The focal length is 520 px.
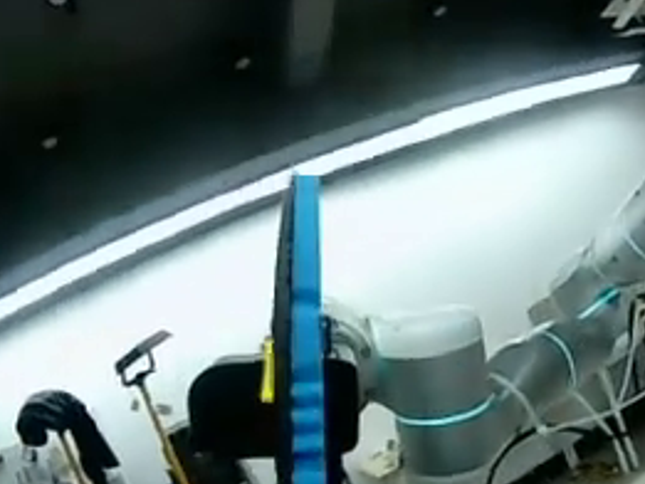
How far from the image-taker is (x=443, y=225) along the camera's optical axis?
3481mm

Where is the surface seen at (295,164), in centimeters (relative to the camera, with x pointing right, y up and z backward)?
(-16.2, 47.9, -316.1)

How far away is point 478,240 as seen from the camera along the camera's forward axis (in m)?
3.46

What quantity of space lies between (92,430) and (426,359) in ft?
7.89

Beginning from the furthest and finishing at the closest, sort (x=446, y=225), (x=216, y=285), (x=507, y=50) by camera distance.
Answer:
(x=507, y=50)
(x=446, y=225)
(x=216, y=285)

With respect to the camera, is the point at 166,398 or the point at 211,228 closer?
the point at 166,398

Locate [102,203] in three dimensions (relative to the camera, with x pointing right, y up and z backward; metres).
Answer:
(-1.377, 0.283, -3.096)

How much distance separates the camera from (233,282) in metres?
3.22

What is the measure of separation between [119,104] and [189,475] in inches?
92.34

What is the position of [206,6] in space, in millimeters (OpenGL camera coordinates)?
(-654, 1415, -2799)

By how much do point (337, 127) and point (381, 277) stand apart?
3.381ft

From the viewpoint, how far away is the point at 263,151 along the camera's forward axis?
3.30 m

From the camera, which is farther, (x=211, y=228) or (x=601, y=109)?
(x=601, y=109)

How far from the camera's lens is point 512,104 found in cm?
364.2

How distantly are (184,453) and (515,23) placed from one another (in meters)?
3.98

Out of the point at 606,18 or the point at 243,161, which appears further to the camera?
the point at 606,18

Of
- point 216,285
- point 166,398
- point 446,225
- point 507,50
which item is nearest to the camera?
point 166,398

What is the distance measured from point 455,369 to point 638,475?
2789mm

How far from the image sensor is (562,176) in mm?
3725

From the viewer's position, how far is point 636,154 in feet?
12.76

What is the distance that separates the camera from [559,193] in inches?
144.36

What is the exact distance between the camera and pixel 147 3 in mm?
2561

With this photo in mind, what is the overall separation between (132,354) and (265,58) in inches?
84.37
